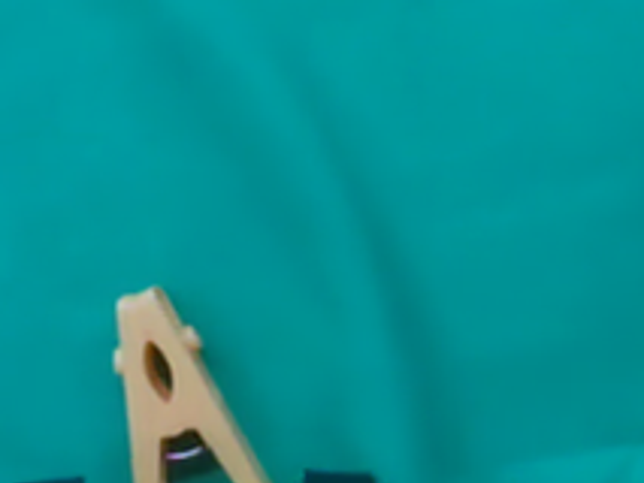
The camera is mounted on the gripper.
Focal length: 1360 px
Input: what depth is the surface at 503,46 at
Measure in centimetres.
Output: That's 26.8 centimetres.
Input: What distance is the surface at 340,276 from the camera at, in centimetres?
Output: It's roughly 27.1 centimetres from the lens.
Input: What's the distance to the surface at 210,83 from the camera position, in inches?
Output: Somewhere near 10.5 inches.
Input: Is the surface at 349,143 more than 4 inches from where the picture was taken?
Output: yep
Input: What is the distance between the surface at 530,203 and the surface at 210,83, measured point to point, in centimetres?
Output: Around 6.7 centimetres.
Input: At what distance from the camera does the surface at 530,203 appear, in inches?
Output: It's 10.6 inches away.
